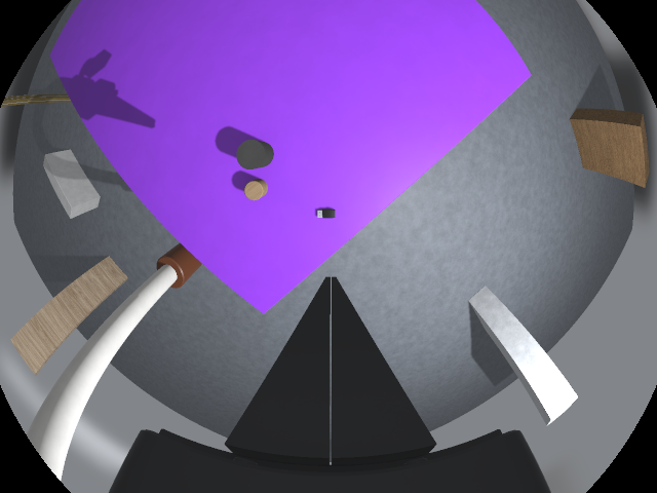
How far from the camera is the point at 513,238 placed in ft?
4.280

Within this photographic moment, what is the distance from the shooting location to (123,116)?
300mm

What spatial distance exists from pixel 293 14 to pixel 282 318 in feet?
5.314

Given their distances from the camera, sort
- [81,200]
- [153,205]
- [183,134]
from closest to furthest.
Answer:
[183,134] → [153,205] → [81,200]

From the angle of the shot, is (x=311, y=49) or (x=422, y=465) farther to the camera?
(x=311, y=49)

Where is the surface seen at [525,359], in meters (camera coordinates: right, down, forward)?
(1.180, 0.681, 0.831)

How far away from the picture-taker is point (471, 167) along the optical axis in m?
1.113

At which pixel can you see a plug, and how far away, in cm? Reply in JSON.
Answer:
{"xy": [326, 213], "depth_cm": 40.7}

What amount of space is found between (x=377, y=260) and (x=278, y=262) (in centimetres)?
98.3

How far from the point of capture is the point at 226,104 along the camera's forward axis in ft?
1.065

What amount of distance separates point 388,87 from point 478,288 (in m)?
1.701

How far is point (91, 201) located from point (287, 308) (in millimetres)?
1855

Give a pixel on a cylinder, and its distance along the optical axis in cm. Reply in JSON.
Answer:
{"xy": [255, 154], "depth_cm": 31.2}

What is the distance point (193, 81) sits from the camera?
0.973 feet

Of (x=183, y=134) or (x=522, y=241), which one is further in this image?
(x=522, y=241)

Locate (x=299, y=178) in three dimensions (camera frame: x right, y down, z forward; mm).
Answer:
(-53, -124, 388)

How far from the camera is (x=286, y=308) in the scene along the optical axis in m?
1.488

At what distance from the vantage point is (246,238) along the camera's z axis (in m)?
0.432

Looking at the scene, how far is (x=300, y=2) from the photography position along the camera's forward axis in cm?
23.8
